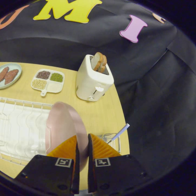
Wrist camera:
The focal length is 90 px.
how far away is the spoon at pixel (119,133) from point (130,80)
Answer in a sentence.
They're about 29.4 in apart.
Length of the straight line joining point (104,88) and point (138,145)? Tell me briefly.
~30.8 in
How far is point (27,107) from where the picture was taken? Answer in a sentence.
It's about 10.8 in away.
